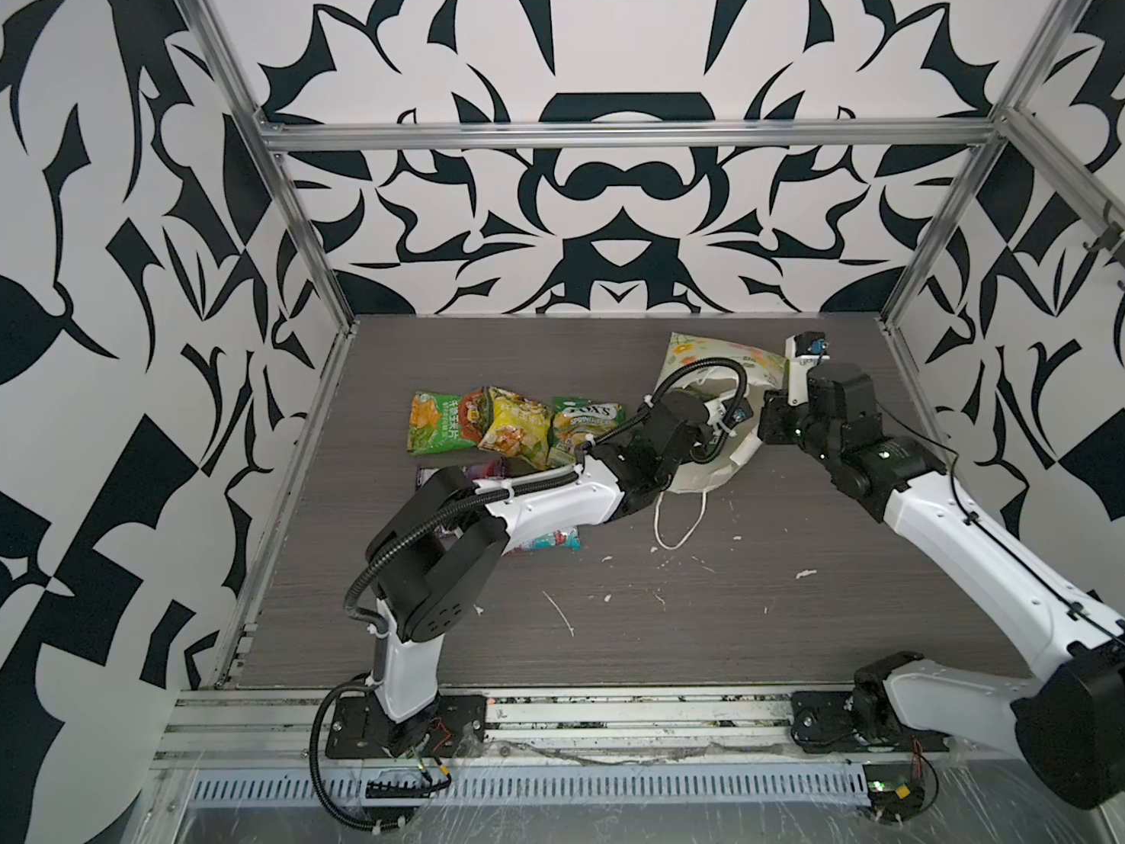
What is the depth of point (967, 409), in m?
1.043
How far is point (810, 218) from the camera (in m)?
1.108
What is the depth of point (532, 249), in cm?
115.2
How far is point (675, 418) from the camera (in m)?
0.655
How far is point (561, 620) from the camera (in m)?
0.845
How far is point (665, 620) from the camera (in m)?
0.852
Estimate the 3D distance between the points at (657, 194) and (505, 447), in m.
0.537
